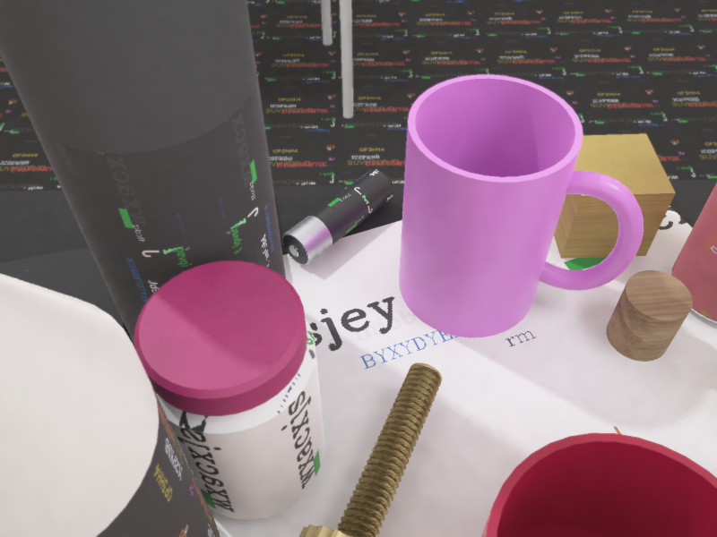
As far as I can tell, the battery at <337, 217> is 369 mm from the camera.
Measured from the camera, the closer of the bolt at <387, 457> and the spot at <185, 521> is the spot at <185, 521>.
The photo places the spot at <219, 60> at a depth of 198 mm.
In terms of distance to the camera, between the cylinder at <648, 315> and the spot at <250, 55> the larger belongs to the cylinder at <648, 315>.
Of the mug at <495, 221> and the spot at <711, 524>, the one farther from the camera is the mug at <495, 221>.
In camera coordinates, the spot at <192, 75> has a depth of 193 mm.
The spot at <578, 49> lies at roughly 2086 mm from the camera.
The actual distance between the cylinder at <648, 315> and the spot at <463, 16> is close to 2107 mm.
